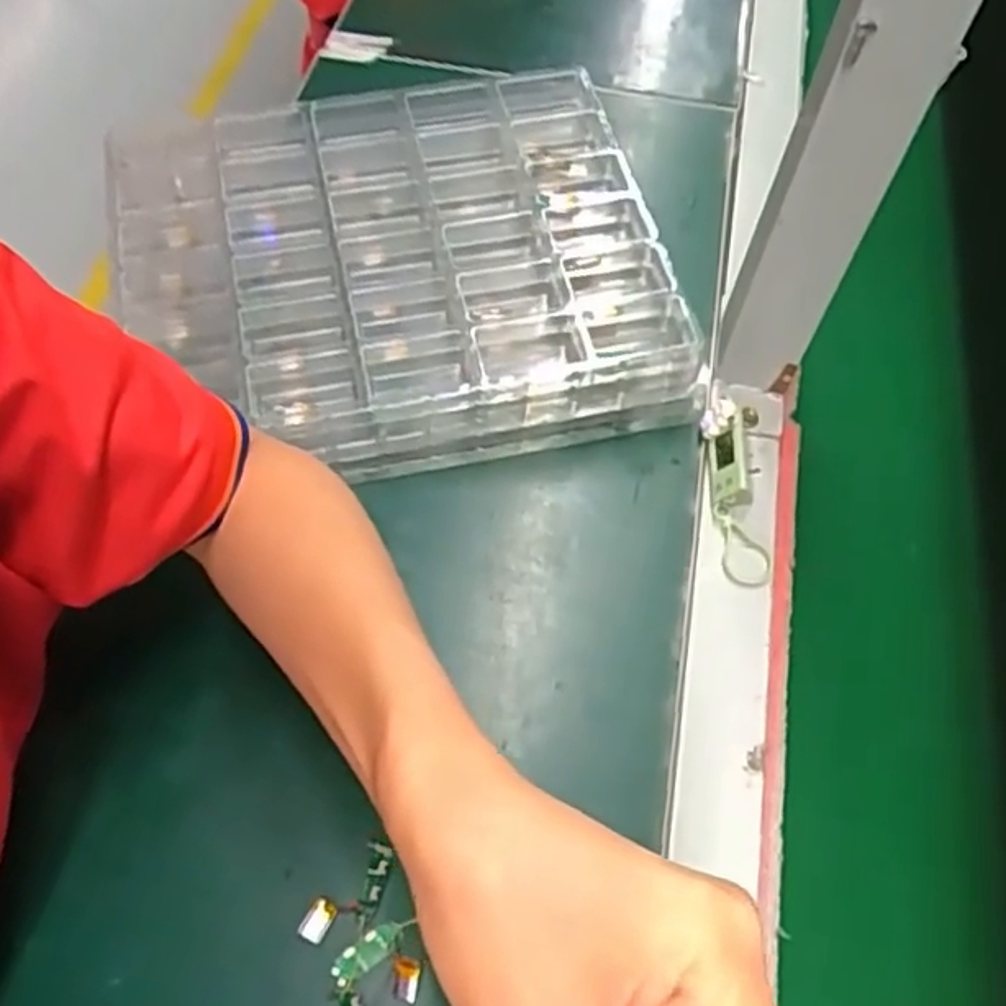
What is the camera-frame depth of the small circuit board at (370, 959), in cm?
36.7
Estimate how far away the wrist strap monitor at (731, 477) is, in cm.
48.0
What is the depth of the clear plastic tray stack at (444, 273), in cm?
53.1
